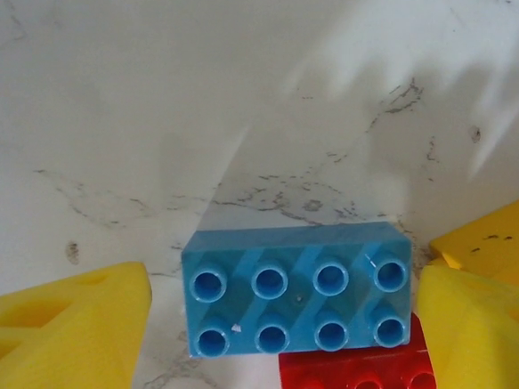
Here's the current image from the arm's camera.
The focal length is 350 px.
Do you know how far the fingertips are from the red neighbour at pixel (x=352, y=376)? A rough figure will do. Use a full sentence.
Measured at the fingertips, my distance to the red neighbour at pixel (x=352, y=376) is 3 centimetres.
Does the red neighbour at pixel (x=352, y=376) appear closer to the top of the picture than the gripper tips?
No.
